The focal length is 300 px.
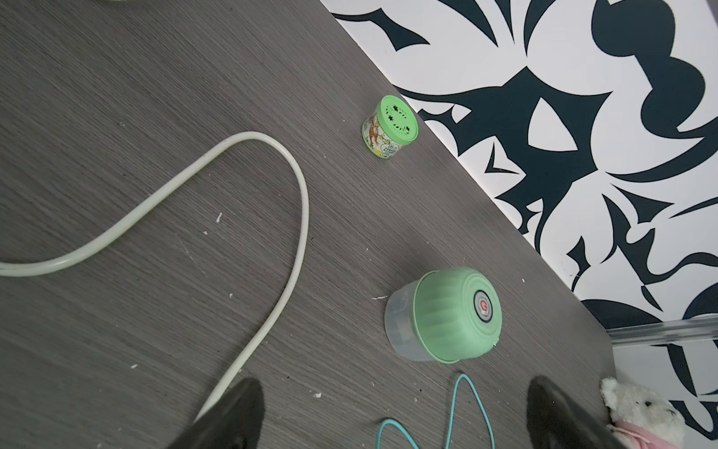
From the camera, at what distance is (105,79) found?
10.75 inches

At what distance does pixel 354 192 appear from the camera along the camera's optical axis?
386 mm

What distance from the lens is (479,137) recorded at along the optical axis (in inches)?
21.68

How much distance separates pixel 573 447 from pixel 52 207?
30.9 cm

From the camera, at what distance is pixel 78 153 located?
0.804 ft

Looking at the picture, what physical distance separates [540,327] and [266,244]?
0.523 m

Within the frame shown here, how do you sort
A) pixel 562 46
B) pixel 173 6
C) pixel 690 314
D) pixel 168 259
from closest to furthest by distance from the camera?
pixel 168 259, pixel 173 6, pixel 562 46, pixel 690 314

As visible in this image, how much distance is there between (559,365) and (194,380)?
0.604 meters

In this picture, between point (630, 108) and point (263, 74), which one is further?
point (630, 108)

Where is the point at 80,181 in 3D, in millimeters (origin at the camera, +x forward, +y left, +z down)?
(239, 202, -29)

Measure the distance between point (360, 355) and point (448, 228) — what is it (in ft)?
0.834

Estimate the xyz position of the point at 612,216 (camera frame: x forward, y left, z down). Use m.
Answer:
(0.553, -0.517, -0.014)

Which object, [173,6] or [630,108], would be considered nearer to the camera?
[173,6]

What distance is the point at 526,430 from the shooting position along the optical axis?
0.414 meters

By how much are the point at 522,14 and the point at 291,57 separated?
13.04 inches

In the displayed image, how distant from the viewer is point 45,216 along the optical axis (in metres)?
0.222

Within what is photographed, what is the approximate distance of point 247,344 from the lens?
0.258 metres

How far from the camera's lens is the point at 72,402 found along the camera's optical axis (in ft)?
0.652

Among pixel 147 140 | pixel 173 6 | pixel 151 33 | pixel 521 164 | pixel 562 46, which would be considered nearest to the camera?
pixel 147 140

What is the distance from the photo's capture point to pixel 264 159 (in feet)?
1.084

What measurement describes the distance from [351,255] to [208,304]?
0.151 meters

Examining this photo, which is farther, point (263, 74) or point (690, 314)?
point (690, 314)

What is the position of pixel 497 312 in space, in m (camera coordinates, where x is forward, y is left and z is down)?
(0.286, -0.141, 0.083)
